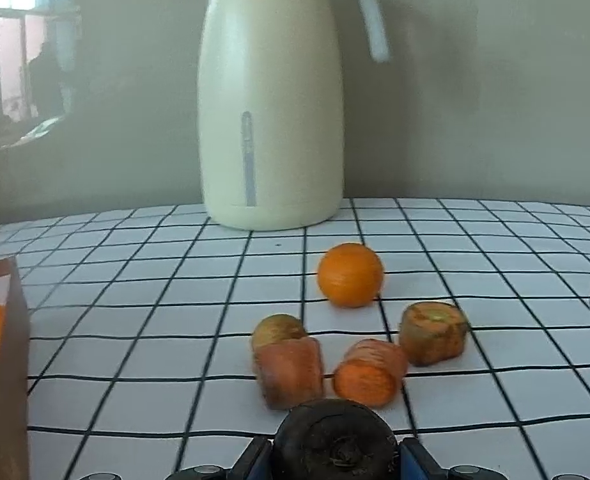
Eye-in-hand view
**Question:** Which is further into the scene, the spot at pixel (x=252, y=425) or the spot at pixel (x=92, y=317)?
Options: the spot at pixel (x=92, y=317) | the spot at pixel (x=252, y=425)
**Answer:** the spot at pixel (x=92, y=317)

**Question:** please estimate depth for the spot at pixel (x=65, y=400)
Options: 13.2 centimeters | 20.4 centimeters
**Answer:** 20.4 centimeters

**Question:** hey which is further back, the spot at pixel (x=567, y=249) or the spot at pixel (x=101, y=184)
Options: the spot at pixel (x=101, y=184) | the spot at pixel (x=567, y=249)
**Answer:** the spot at pixel (x=101, y=184)

